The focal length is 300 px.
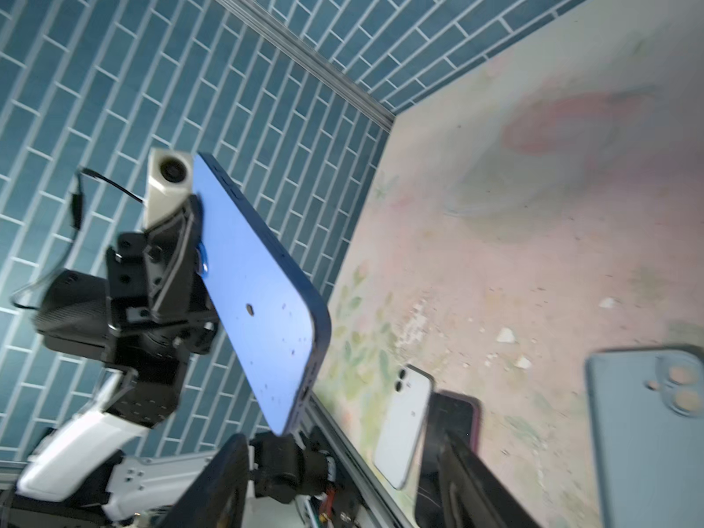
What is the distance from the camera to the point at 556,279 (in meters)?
0.34

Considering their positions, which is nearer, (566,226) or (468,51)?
(566,226)

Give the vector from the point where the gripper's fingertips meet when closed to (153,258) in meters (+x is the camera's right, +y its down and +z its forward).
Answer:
(-0.123, -0.057, 0.095)

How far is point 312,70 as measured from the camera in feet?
2.51

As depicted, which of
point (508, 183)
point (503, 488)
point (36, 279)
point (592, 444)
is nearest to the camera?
point (503, 488)

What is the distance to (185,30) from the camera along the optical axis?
0.64 m

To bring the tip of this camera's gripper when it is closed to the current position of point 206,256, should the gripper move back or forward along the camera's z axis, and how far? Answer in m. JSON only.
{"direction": "forward", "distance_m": 0.068}

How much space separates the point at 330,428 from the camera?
1.871 ft

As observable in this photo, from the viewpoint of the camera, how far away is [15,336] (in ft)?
1.74

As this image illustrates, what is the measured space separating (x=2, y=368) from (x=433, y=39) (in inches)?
39.98

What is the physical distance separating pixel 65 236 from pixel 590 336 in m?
0.84

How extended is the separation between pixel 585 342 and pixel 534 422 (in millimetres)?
88

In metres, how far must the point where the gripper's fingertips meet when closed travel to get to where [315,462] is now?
0.48

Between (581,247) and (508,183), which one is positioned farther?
(508,183)

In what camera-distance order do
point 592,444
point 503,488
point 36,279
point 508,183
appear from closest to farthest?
point 503,488 < point 592,444 < point 508,183 < point 36,279

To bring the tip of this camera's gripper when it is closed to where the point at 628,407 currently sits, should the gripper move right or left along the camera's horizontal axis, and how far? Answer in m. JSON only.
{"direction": "right", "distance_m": 0.235}

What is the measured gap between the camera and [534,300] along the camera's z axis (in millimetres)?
350

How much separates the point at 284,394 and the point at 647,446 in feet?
0.98

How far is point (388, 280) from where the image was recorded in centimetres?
59.4

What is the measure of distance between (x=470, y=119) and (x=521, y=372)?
0.43m

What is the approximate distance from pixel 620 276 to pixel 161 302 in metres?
0.39

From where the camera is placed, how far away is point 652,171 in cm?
30.8

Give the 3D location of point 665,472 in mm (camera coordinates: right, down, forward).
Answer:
(231, 144, 225)

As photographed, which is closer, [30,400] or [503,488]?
[503,488]

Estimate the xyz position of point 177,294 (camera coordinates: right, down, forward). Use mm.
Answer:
(-107, 18, 176)

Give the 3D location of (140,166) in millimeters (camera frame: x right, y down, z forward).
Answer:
(-448, -193, 617)

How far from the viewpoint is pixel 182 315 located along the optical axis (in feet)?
0.61
